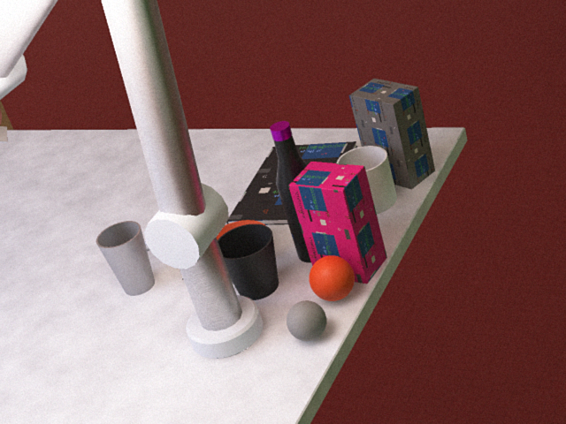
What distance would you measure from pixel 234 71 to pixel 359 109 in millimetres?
3165

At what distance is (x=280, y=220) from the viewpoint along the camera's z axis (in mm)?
1660

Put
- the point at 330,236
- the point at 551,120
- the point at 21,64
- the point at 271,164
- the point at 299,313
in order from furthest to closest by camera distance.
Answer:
1. the point at 551,120
2. the point at 271,164
3. the point at 330,236
4. the point at 299,313
5. the point at 21,64

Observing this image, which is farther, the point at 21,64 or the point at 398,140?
the point at 398,140

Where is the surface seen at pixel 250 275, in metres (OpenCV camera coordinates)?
(-0.048, 0.094, 1.464)

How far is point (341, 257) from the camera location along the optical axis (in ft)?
4.778

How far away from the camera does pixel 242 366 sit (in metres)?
1.376

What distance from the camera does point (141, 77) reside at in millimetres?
1182

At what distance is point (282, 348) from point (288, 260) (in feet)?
0.707

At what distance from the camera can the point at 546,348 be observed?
8.549 feet

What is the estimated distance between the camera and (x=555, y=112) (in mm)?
3628

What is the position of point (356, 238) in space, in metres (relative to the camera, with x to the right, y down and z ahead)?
(0.107, 0.038, 1.421)

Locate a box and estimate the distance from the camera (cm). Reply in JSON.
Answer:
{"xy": [339, 216], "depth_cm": 140.9}

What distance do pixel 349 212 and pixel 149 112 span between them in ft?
1.127

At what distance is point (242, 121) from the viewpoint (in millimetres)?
4247

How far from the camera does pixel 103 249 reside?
60.75 inches

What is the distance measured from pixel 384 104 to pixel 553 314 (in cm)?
134.9

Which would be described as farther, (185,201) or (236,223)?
(236,223)
